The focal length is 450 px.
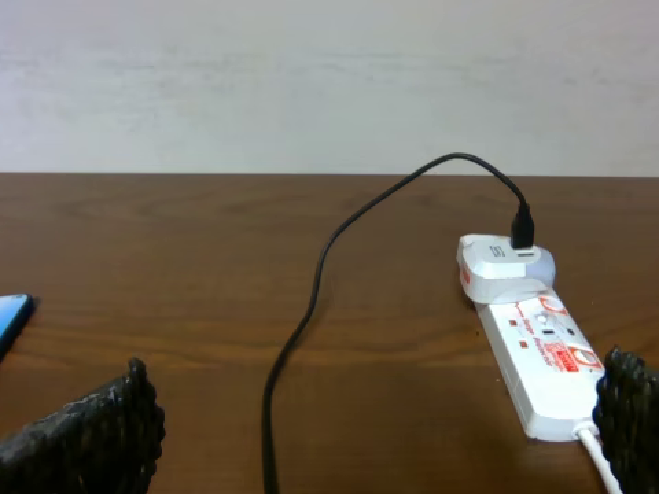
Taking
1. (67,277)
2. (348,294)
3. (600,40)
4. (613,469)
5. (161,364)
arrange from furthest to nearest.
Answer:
(600,40)
(67,277)
(348,294)
(161,364)
(613,469)

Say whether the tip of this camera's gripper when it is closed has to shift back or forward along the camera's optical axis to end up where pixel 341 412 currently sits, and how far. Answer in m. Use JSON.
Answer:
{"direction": "forward", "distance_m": 0.192}

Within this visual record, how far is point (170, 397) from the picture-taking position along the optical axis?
304 mm

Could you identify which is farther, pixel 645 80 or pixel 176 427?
pixel 645 80

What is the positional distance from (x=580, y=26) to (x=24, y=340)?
2.089ft

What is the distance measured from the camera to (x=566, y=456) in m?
0.25

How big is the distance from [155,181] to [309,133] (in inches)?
8.36

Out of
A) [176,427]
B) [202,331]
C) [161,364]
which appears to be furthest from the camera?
[202,331]

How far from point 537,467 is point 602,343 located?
0.13 m

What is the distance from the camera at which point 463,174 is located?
0.60 meters

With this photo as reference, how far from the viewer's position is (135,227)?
1.657ft

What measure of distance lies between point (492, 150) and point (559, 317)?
0.33 m

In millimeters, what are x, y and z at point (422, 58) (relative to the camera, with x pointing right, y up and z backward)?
(113, 230, -532)

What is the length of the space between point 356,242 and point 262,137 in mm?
230

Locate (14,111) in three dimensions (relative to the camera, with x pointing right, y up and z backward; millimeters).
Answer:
(-404, 175, -607)

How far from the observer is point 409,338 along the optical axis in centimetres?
34.0

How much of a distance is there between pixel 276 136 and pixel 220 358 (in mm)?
352

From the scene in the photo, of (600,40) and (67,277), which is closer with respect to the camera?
(67,277)

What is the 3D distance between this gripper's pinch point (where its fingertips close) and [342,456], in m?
0.19

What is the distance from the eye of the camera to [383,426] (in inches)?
10.85

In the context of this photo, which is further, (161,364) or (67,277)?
(67,277)

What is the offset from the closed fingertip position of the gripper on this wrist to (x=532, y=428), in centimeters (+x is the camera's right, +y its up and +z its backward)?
(11.4, -7.6, -16.4)

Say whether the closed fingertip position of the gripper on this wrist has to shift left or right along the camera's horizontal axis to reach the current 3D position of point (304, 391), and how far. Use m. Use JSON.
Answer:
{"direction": "left", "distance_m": 0.025}

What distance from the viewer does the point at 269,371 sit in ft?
1.05

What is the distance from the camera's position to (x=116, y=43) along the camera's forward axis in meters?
0.55

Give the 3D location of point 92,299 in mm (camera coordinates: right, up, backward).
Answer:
(-200, -45, -398)

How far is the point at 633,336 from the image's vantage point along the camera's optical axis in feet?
1.09
